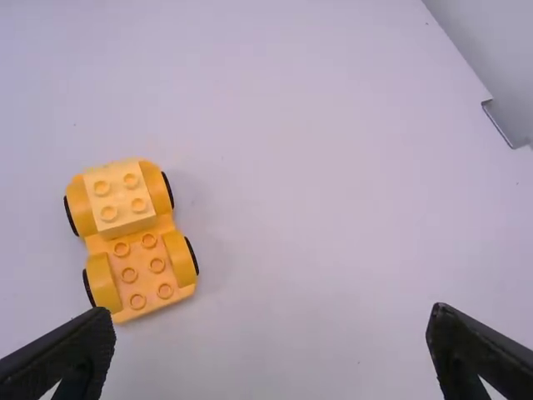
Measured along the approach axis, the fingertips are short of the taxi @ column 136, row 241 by 4 in.
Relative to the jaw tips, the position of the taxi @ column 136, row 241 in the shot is higher.
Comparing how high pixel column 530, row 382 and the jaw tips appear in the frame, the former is lower.
